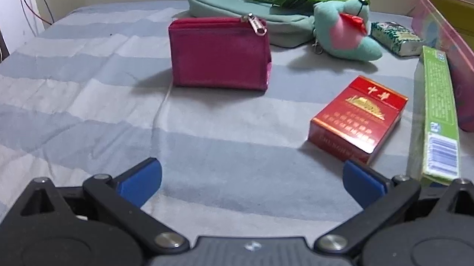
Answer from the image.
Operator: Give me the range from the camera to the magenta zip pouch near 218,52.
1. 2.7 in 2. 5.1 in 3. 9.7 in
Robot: 3.
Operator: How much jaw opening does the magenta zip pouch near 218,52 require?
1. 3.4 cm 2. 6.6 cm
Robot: 2.
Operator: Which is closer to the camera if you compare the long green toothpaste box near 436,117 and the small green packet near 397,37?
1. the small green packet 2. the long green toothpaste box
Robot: 2.
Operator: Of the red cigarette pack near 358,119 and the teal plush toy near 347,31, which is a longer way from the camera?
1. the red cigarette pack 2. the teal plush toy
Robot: 2.
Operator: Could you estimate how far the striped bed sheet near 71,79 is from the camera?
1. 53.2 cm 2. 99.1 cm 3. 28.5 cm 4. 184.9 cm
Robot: 3.
